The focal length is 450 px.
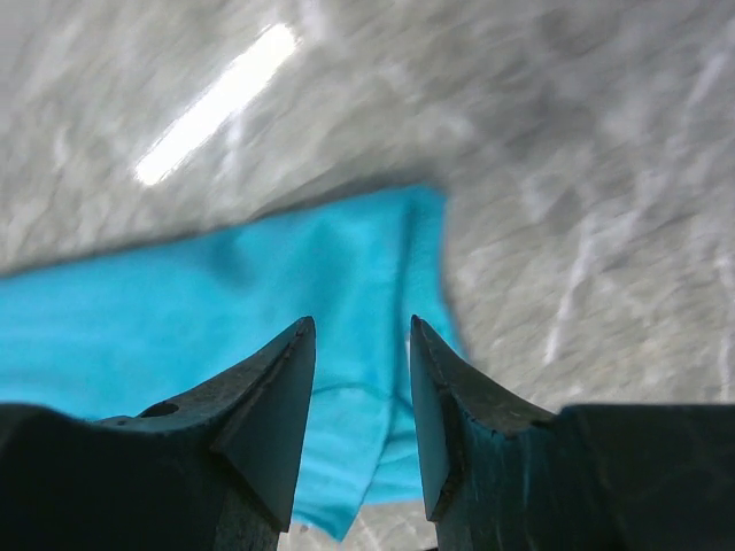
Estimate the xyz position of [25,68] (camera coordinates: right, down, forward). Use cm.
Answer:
(-13.3, -7.7, 16.9)

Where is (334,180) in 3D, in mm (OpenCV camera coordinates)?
(-17, -37, 182)

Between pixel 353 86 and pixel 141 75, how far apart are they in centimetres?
7.9

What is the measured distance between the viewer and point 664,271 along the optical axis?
189 millimetres

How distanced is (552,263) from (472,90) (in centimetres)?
8.1

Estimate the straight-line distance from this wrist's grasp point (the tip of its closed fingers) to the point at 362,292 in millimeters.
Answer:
58

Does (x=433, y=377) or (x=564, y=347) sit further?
(x=564, y=347)

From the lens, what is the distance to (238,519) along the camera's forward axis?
0.238 ft

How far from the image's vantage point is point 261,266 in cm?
20.2

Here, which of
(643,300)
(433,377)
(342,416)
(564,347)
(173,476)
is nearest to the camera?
(173,476)

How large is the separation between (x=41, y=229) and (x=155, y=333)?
0.237ft

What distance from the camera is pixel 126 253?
215 mm

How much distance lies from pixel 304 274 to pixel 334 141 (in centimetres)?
6.2

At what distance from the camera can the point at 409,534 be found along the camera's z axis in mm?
344

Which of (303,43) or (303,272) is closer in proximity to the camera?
(303,43)

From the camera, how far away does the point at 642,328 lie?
8.16 inches

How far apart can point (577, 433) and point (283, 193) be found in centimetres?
17.0

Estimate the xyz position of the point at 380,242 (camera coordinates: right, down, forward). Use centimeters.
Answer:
(0.2, -1.3, 18.9)

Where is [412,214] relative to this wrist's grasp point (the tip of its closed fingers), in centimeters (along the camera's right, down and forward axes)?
(2.0, -4.3, 3.5)

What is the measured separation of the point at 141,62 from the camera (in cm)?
16.3

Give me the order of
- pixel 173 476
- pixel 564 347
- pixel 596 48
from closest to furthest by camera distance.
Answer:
1. pixel 173 476
2. pixel 596 48
3. pixel 564 347

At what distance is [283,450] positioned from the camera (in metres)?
0.10

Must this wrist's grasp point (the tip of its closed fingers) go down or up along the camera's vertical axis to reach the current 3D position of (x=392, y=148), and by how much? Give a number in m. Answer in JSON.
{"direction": "up", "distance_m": 0.066}

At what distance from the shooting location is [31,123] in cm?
18.2

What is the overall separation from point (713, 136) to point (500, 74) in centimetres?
7.8

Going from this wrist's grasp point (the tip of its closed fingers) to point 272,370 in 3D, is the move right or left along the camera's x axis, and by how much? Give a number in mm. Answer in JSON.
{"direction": "left", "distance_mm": 17}

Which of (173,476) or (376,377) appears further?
(376,377)
